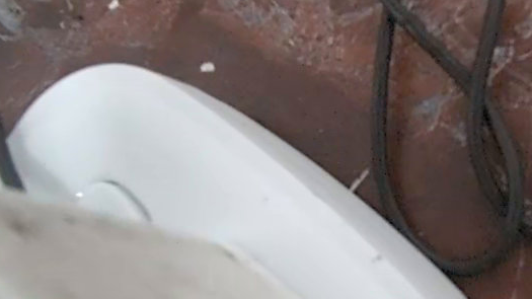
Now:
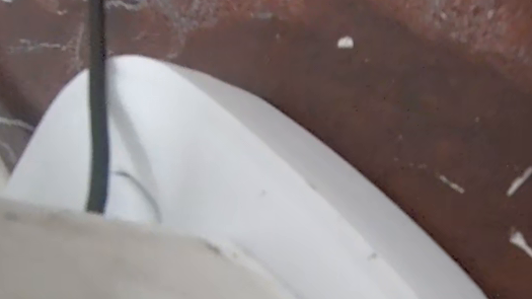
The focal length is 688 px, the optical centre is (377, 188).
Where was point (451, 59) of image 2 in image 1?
[298, 79]
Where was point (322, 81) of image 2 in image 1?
hidden
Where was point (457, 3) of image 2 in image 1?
[303, 31]
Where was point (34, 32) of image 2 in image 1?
out of view
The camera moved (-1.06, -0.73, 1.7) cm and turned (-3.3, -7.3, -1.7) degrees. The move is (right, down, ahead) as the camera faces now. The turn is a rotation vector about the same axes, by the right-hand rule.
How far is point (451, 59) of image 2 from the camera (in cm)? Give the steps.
Match in image 1: (298, 79)
Lens distortion: small, but non-square pixels can throw off triangulation
Depth by eye ≈ 12.1 cm
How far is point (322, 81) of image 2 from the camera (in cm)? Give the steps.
Match in image 1: hidden, so can't triangulate
Depth by eye ≈ 13.3 cm
